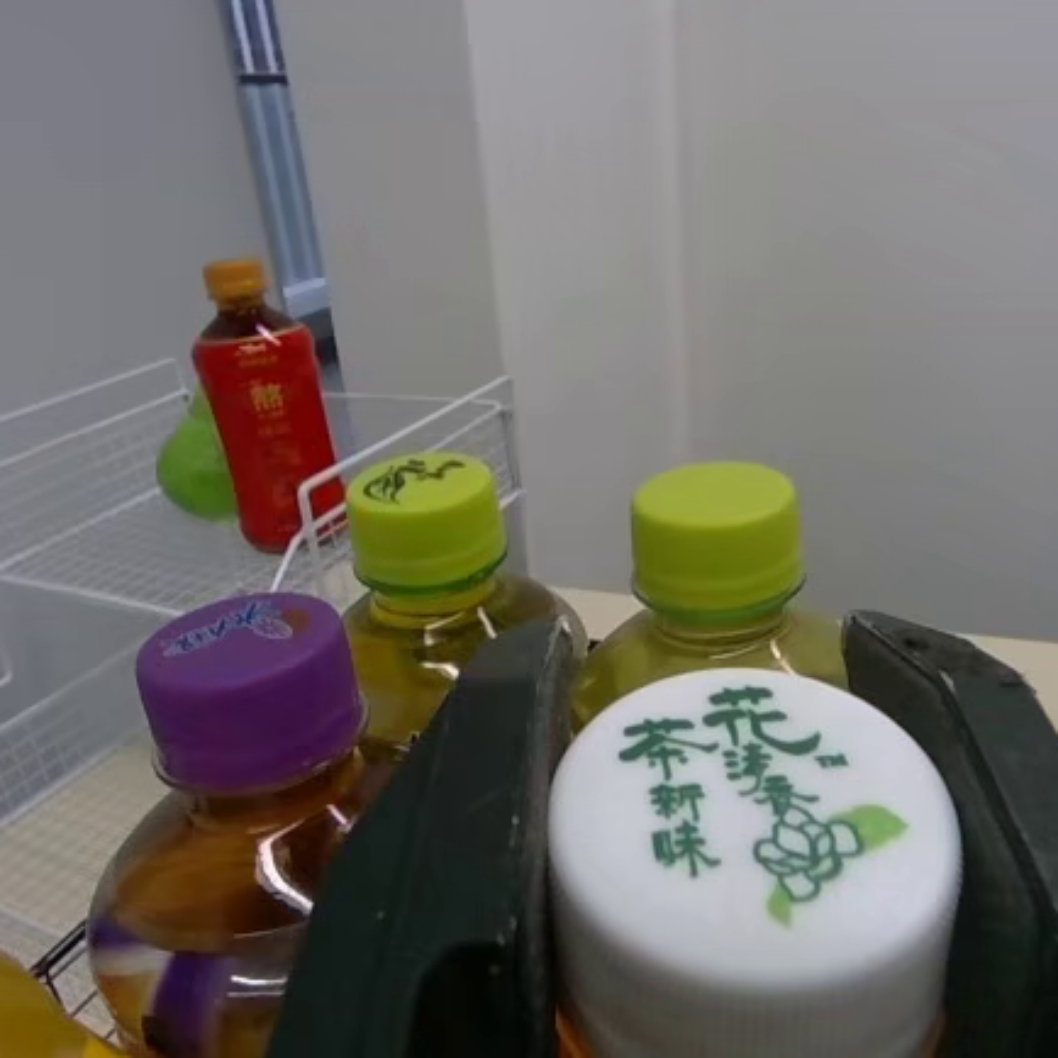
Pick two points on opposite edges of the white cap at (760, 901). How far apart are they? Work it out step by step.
Real span: about 2.8 cm
Endpoints: (554, 901), (956, 901)
Span in pixels = 956 - 554 = 402 px
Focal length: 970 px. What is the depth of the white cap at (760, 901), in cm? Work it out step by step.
Depth = focal length * real span / span in pixels = 970 * 2.8 / 402 = 6.8 cm
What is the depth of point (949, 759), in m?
0.074
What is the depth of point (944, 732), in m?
0.075
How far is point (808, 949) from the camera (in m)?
0.061
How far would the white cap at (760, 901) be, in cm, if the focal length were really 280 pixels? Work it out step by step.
Depth = focal length * real span / span in pixels = 280 * 2.8 / 402 = 2.0 cm
